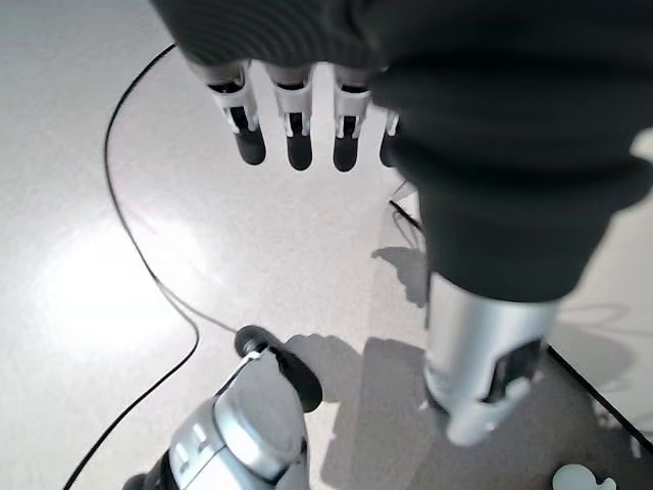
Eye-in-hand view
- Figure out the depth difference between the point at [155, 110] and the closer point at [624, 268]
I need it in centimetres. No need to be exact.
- It's 22 cm farther away.
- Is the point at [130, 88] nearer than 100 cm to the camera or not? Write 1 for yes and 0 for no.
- 1
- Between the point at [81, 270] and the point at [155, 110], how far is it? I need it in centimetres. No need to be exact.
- ~32 cm
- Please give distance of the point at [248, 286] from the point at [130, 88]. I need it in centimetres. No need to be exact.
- About 44 cm, straight-line.
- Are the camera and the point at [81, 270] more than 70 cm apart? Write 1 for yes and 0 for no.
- 0
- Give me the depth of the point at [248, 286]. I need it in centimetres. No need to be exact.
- The camera is 56 cm from the point at [248, 286].
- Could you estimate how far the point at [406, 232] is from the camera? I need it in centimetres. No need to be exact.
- I'd say 62 cm.
